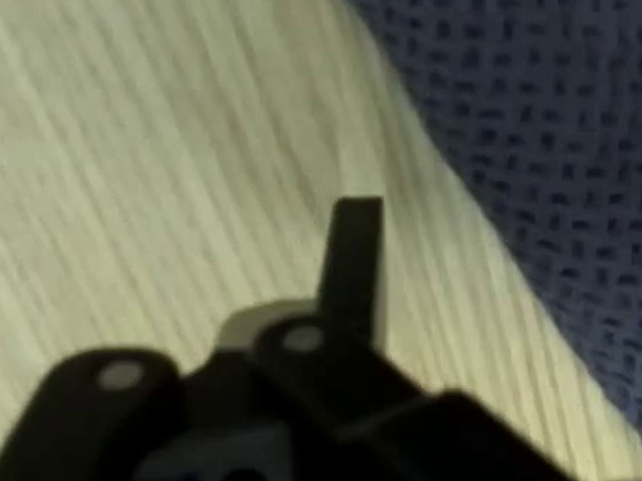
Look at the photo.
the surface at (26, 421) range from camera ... 0.108 metres.
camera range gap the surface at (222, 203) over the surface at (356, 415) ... 0.077 metres.
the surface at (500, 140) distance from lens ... 0.153 metres.
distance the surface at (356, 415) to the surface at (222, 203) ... 0.082 metres.
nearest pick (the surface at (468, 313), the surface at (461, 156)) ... The surface at (461, 156).
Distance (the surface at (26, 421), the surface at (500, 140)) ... 0.076 metres.
